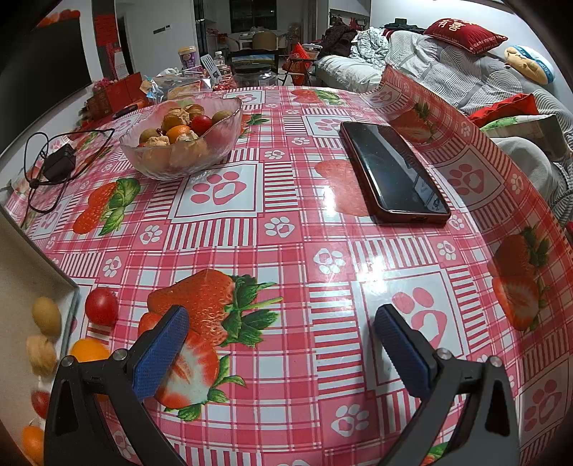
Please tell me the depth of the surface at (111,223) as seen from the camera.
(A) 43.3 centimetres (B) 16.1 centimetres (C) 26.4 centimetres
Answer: B
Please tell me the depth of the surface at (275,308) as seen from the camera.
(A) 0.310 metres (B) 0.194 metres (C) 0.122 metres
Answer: C
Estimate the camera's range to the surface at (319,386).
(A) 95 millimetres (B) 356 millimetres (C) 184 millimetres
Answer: A
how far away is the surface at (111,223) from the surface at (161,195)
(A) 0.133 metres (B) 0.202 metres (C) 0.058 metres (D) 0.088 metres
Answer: C
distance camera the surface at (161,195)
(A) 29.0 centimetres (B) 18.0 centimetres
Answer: B
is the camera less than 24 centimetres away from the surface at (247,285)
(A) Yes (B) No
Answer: A
